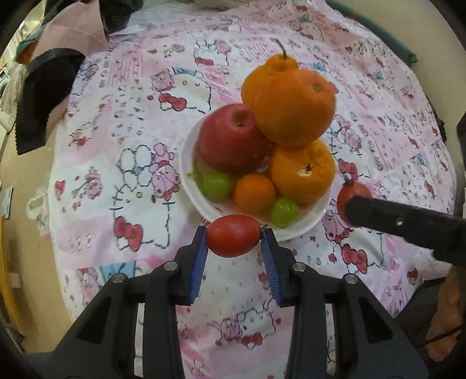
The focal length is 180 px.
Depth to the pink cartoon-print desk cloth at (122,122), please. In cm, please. 22.7 cm
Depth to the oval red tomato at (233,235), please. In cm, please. 10.5 cm
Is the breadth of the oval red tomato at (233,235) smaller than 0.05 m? yes
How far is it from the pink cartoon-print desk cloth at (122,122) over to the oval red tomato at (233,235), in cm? 24.8 cm
